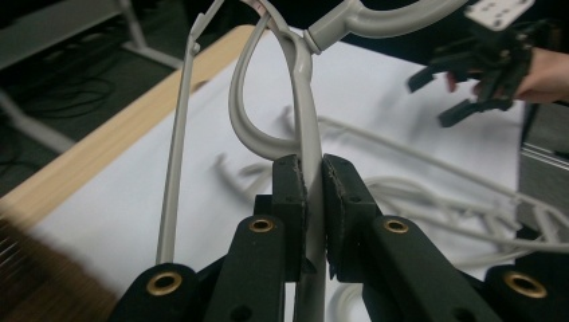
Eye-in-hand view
Pixel (557, 175) lies at roughly 124.8 centimetres from the camera.
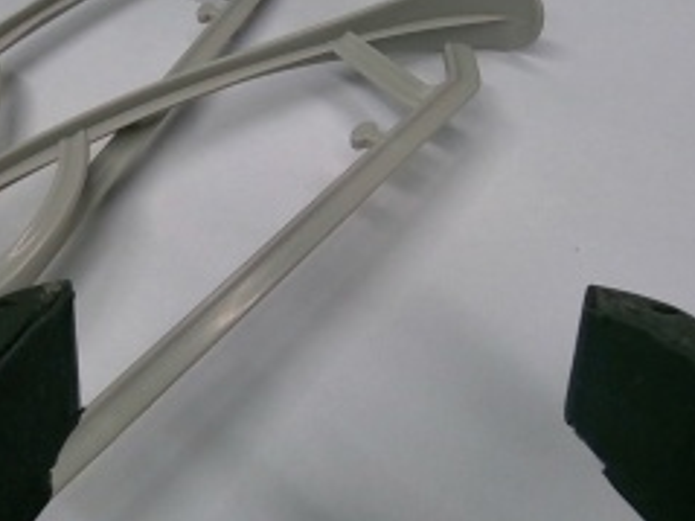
Pixel (623, 1) lies at roughly 27.4 centimetres from the camera.
